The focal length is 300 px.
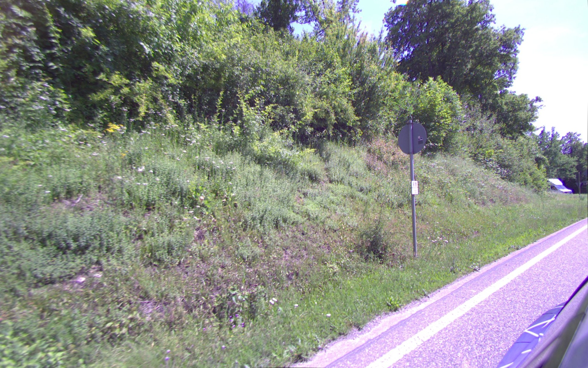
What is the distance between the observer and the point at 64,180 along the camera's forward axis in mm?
3899

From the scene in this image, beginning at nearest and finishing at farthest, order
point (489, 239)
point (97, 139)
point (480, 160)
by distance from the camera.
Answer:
point (97, 139) → point (489, 239) → point (480, 160)

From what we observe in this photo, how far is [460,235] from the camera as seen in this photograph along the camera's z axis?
7.74 m

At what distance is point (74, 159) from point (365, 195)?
588 cm

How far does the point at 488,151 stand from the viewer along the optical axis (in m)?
18.8

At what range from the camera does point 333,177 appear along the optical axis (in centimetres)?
770

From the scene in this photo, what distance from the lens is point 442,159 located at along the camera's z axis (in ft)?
42.4

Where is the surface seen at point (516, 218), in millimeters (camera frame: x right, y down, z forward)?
(8512, 1376, 11418)

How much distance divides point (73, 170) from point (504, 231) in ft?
32.9

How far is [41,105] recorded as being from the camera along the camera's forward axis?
184 inches

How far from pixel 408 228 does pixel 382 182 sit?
1.95m

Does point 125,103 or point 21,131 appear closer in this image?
point 21,131

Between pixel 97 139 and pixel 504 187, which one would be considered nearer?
pixel 97 139

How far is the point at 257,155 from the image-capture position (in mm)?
6427

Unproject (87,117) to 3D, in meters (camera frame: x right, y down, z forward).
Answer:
(-3.63, -1.08, 5.44)

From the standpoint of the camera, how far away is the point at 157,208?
4190 millimetres

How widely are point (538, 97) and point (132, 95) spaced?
110ft

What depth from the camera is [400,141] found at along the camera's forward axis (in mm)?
6095

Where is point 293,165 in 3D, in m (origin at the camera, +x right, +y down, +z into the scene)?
(0.07, -0.33, 6.97)

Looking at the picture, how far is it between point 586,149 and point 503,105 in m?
67.5

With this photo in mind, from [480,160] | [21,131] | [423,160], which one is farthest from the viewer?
[480,160]

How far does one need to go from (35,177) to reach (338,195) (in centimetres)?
532

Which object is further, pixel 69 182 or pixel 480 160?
pixel 480 160
